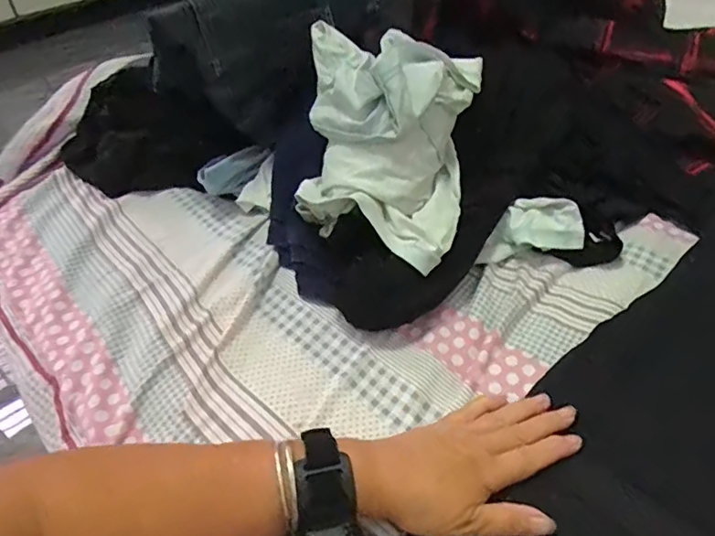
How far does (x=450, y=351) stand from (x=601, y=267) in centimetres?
18.5

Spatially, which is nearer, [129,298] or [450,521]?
[450,521]

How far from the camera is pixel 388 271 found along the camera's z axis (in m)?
0.478

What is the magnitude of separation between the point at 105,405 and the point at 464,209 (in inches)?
14.28

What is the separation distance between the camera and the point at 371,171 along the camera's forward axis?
19.14 inches

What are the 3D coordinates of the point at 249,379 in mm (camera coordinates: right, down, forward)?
(-91, 93, 452)

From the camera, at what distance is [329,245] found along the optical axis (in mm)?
524

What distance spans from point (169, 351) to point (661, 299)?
0.425 meters

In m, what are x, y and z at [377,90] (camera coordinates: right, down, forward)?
(0.017, -0.153, 0.465)

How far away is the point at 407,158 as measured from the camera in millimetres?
480

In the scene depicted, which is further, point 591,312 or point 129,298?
point 129,298

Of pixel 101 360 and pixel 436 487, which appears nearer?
pixel 436 487

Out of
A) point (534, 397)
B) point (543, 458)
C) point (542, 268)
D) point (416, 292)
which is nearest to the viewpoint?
point (543, 458)

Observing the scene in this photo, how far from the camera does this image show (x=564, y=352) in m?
0.457

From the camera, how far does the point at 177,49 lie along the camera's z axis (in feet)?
1.876

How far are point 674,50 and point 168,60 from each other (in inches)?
21.87

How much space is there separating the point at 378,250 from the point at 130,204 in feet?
1.186

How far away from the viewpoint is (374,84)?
464 millimetres

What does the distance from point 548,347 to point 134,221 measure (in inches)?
19.15

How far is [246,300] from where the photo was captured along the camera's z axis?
51.7 centimetres

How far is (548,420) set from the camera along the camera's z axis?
1.317ft

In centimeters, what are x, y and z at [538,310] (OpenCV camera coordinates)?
(16.6, 3.9, 49.3)

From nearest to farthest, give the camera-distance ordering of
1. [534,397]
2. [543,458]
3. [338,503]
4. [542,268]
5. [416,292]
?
[338,503], [543,458], [534,397], [416,292], [542,268]
